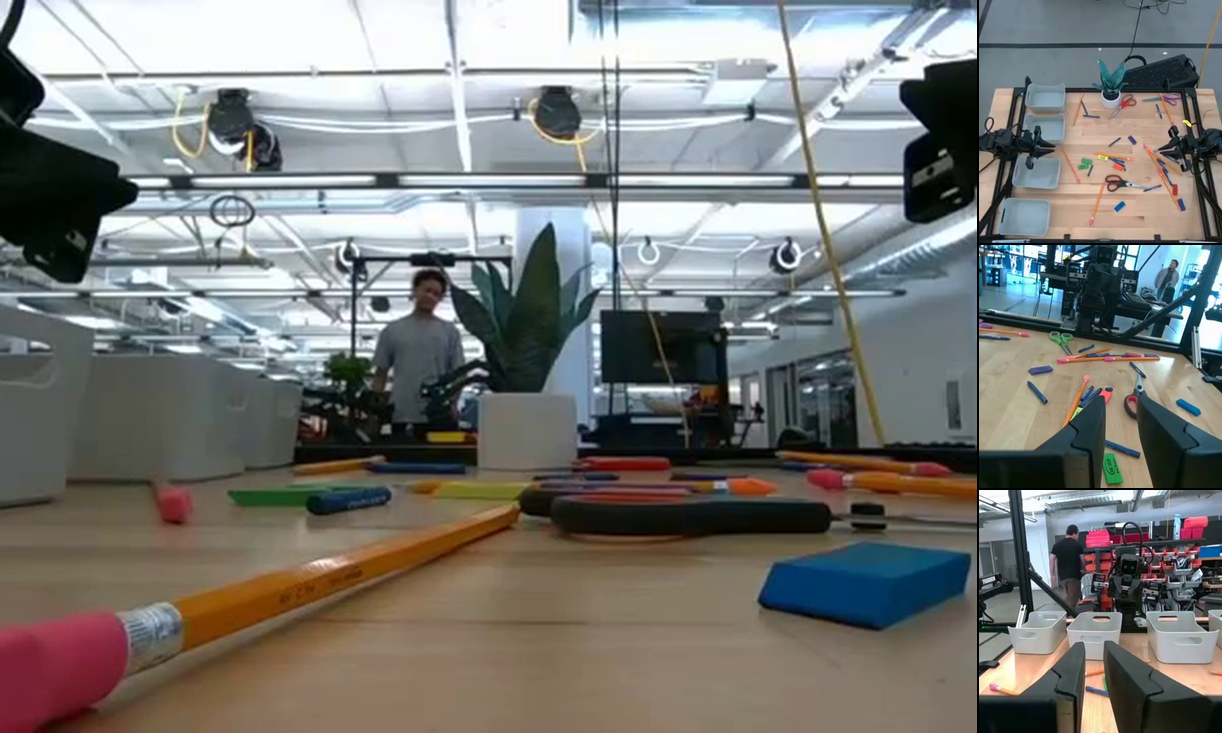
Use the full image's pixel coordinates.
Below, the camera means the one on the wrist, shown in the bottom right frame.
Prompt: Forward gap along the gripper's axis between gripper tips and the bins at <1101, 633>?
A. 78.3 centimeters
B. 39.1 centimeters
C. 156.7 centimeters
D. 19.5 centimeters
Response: B

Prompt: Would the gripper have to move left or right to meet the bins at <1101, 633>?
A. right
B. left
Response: A

